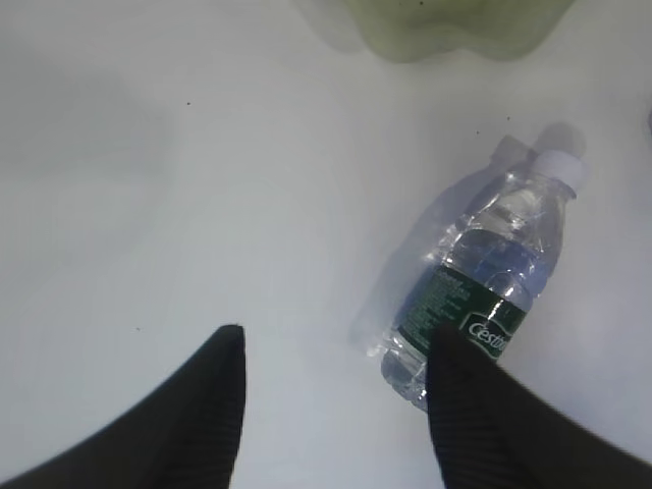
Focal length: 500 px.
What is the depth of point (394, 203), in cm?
34.8
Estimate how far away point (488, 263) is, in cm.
29.7
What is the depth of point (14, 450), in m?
0.368
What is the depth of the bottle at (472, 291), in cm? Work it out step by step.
Actual size ≈ 17.6 cm
Opposite edges: (404, 397), (563, 152)
Apparent size = sqrt((563 - 404)^2 + (397 - 152)^2) = 292 px
Depth = focal length * actual size / apparent size = 500 * 17.6 / 292 = 30.1 cm
